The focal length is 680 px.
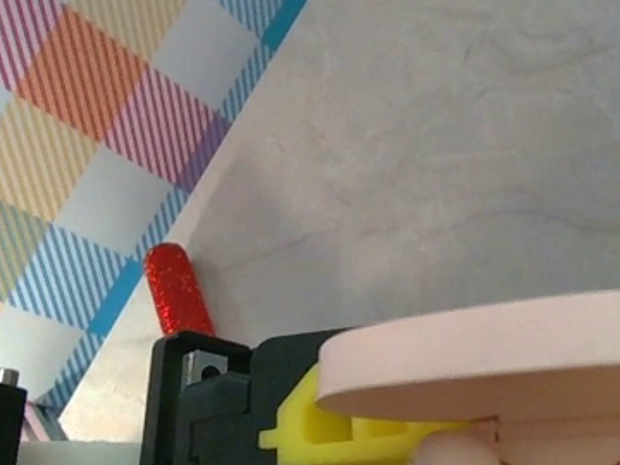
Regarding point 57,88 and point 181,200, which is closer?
point 57,88

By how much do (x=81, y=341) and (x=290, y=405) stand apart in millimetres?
627

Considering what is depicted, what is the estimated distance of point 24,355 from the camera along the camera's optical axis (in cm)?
67.2

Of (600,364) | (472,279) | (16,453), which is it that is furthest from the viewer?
(472,279)

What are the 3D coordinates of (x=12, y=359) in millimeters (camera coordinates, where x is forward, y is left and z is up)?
(667, 287, -123)

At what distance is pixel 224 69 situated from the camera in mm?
700

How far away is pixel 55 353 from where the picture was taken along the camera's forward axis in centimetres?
69.2

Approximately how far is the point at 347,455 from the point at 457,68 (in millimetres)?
419

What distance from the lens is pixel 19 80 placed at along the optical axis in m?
0.59

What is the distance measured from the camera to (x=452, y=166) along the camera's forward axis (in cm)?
45.9

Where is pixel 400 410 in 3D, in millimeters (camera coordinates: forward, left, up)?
(99, -13, -27)

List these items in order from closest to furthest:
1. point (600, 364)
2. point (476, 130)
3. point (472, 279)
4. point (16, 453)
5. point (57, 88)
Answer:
point (600, 364) < point (16, 453) < point (472, 279) < point (476, 130) < point (57, 88)

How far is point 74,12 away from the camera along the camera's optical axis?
0.60m

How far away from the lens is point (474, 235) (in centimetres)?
42.4

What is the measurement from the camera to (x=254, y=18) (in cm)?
70.1

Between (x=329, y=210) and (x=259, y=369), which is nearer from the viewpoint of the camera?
(x=259, y=369)

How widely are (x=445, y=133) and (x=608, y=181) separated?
0.13 m

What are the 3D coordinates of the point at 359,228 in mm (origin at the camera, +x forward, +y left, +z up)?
(492, -36, 3)

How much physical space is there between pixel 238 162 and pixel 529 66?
27.9cm

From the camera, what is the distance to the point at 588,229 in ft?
1.23

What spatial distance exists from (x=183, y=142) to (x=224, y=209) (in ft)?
0.41

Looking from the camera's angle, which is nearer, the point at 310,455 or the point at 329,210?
the point at 310,455

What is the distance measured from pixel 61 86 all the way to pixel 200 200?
0.15 metres
